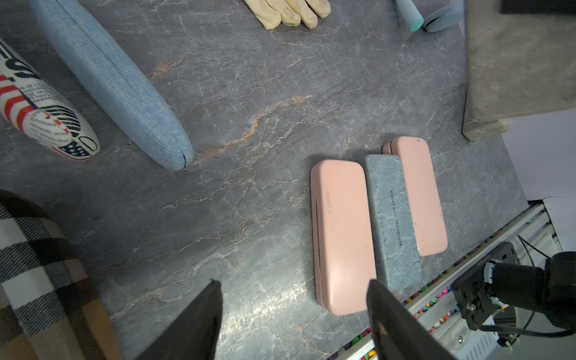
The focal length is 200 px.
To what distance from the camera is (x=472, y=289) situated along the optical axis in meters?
0.327

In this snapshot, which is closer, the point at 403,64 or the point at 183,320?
the point at 183,320

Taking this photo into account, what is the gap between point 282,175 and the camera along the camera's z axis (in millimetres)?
251

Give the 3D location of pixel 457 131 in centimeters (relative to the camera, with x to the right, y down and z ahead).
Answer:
(34.4, -8.8, 41.4)

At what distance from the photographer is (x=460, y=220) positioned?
0.363m

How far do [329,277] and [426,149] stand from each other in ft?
0.784

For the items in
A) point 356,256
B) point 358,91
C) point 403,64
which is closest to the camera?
point 356,256

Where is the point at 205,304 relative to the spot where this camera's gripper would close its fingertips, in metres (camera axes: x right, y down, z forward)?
(-0.036, 0.000, -0.010)

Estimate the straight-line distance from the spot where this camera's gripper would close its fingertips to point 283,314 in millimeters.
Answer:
154

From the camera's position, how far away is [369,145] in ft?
1.033

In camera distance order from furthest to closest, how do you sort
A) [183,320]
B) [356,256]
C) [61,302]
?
[356,256] > [61,302] > [183,320]

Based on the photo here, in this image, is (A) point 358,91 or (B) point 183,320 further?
(A) point 358,91

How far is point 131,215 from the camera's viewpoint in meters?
0.188

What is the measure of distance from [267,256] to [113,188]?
0.162m

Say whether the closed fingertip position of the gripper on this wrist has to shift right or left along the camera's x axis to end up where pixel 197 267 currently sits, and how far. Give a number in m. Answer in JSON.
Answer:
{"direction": "left", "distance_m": 0.091}

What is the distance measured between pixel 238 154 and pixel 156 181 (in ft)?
0.283

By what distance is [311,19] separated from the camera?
30.4cm

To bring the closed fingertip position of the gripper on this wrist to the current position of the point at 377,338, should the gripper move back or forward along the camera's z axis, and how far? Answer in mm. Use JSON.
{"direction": "back", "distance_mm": 17}

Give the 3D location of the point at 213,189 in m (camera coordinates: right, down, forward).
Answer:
(-0.082, 0.013, 0.219)

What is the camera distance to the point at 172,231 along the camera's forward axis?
0.198 meters

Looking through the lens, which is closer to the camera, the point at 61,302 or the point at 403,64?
the point at 61,302

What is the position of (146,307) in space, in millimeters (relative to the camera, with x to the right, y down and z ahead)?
(-127, 108, 179)

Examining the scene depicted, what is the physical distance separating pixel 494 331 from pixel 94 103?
0.639 metres

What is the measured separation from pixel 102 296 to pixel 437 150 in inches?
19.69

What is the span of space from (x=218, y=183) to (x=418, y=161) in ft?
0.923

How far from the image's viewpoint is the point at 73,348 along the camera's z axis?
0.121 m

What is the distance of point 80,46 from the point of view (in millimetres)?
145
